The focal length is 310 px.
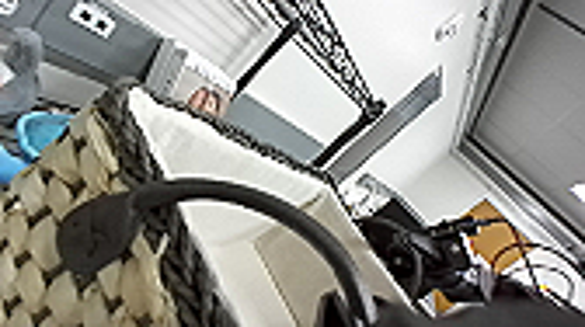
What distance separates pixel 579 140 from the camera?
2.33 meters

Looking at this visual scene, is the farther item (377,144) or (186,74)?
(377,144)

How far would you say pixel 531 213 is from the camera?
11.567 feet

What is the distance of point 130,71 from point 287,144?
0.76 meters

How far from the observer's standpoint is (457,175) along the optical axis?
3803 millimetres

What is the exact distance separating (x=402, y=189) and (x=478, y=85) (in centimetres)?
180.5

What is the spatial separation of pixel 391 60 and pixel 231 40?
818 millimetres

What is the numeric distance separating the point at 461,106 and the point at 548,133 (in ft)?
2.57

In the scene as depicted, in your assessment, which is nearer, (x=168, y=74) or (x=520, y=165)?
(x=168, y=74)

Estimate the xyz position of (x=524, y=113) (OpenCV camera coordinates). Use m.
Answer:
(2.009, -0.504, 2.646)

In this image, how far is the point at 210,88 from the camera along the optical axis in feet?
2.13

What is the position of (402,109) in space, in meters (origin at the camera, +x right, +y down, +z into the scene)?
(0.677, -0.373, 1.856)

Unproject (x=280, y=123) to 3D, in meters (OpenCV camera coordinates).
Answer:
(-0.031, -0.185, 1.187)

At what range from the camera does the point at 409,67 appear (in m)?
1.48

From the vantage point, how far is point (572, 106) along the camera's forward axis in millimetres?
2128

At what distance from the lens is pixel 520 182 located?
3606 mm

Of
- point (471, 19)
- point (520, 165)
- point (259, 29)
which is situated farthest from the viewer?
point (520, 165)

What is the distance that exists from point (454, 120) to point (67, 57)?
9.594 ft

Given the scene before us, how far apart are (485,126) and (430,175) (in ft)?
2.67

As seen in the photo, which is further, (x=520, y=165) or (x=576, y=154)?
(x=520, y=165)

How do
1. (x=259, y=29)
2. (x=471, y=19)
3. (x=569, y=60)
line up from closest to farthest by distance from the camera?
(x=259, y=29)
(x=471, y=19)
(x=569, y=60)

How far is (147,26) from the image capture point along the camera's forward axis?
0.62 meters

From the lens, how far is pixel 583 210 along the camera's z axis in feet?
10.05
